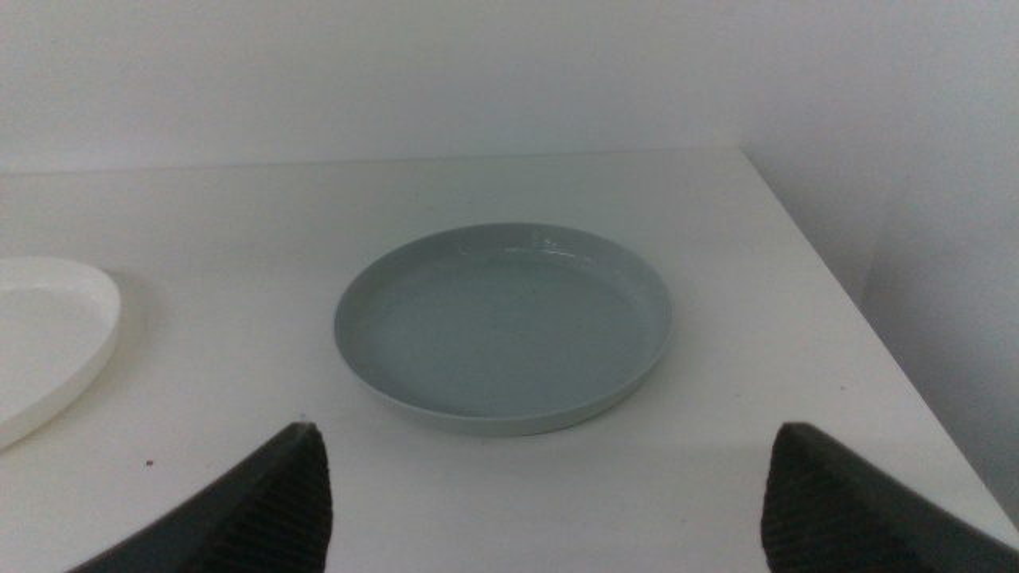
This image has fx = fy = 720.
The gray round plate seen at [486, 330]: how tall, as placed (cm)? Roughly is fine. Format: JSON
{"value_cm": 2}
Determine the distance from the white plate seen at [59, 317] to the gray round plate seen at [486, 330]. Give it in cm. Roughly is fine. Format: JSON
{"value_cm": 25}
